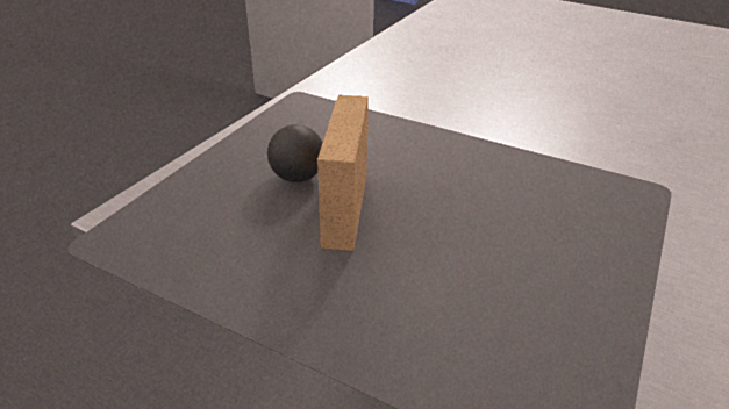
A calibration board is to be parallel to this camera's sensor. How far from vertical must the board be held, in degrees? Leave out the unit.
37
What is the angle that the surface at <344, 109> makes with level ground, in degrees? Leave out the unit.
0
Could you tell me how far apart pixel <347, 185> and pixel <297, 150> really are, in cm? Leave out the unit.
12.1
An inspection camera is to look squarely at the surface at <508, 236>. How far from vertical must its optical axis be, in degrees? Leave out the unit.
0
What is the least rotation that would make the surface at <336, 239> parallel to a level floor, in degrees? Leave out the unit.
90
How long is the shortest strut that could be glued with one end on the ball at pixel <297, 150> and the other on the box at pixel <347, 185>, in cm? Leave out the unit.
1.4
